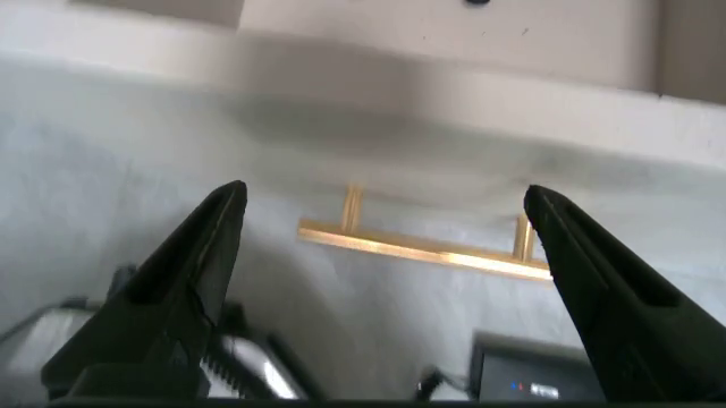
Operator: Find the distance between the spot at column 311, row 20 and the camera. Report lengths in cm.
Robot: 25.5
